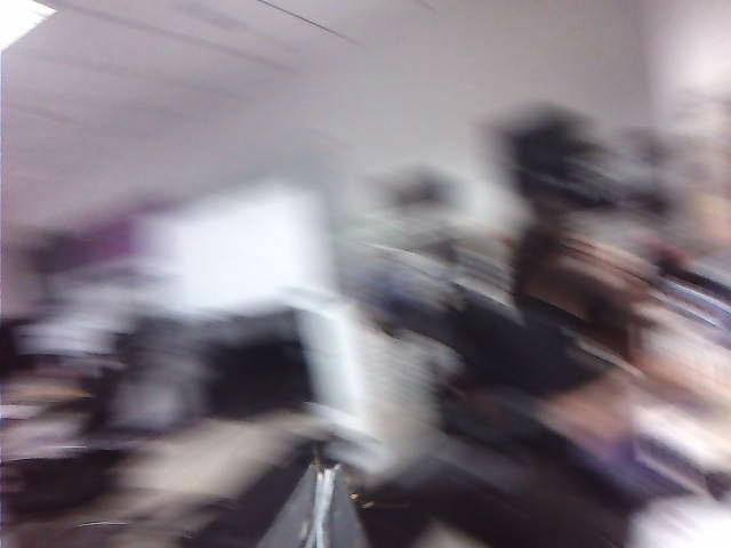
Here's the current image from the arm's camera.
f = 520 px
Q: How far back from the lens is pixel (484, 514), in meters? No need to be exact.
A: 0.26 m
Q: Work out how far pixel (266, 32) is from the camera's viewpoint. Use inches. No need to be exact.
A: 132 in
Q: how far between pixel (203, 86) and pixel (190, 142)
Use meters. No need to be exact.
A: 0.55 m
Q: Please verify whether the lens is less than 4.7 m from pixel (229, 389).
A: Yes
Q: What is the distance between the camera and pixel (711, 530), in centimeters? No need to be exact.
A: 66 cm
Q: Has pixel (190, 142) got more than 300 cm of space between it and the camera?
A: Yes
